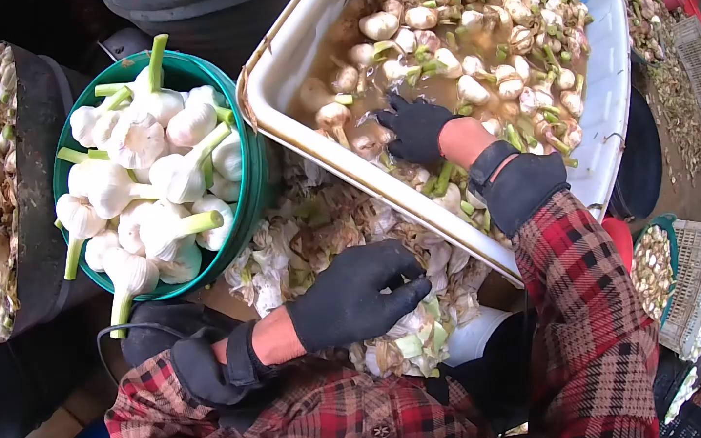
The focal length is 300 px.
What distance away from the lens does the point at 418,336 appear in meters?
0.393

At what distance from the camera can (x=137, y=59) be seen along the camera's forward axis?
0.847ft

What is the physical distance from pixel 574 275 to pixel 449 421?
0.157 meters

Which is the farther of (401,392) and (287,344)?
(401,392)

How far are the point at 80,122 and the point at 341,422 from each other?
1.472 feet

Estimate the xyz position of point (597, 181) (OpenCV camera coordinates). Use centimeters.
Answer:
(37.3, -5.2, 33.2)

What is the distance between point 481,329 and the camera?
45.3 cm

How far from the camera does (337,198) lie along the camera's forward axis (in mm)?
534

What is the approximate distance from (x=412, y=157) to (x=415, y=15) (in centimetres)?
23.2

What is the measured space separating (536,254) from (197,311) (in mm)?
350

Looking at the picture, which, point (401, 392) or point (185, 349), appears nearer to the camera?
point (185, 349)

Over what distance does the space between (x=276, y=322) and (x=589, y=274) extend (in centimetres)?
25.3

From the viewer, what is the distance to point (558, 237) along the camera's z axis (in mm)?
200

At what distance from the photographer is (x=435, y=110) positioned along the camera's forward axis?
0.354 metres

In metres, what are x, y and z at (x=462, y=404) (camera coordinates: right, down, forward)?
(0.169, 0.269, 0.355)

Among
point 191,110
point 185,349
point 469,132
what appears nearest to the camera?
point 185,349

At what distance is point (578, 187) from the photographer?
14.42 inches

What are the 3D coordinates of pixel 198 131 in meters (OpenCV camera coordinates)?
(-0.146, -0.085, 0.255)

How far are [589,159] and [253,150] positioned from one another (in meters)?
0.496

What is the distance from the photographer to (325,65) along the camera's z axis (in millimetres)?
387

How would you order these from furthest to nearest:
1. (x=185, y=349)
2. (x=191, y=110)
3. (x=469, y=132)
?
(x=469, y=132)
(x=191, y=110)
(x=185, y=349)

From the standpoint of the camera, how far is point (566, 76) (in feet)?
1.312
